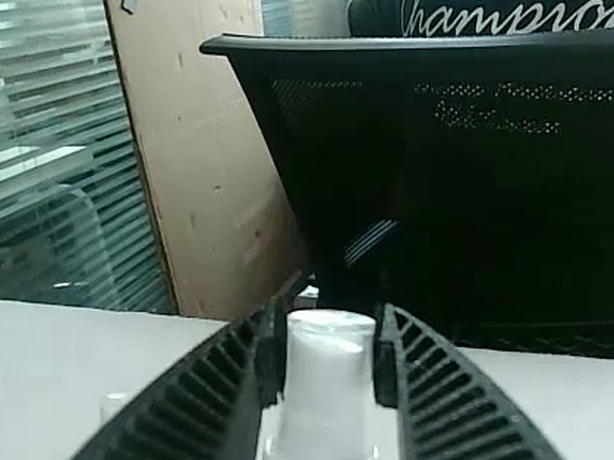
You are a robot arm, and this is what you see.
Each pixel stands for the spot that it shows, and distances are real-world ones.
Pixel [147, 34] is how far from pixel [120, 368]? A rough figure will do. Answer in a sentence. My estimate is 72 centimetres.
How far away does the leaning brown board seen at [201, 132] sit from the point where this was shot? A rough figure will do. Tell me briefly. Somewhere near 118 centimetres.
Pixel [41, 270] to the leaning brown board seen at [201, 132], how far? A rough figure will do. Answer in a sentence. It comes to 35 centimetres.
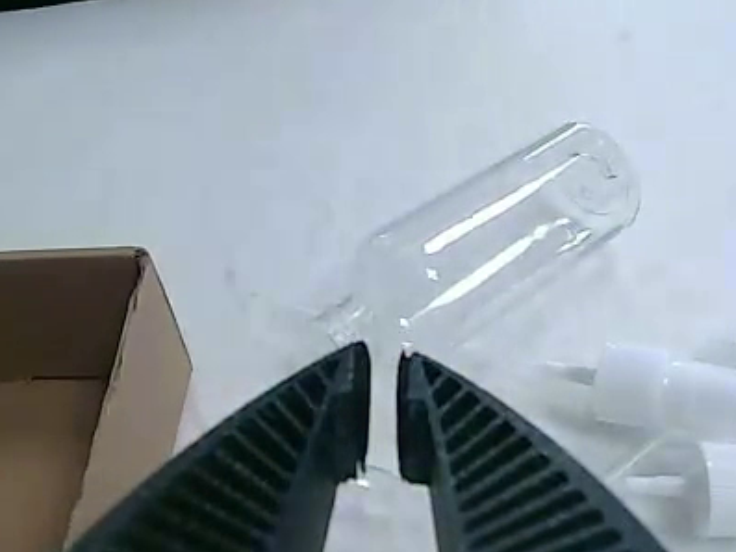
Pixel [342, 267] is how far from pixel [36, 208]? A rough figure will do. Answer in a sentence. My estimate is 15 centimetres.
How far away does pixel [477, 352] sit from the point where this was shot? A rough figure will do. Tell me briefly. Somewhere near 31 centimetres.
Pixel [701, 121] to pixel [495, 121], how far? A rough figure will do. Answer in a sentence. It comes to 9 centimetres.
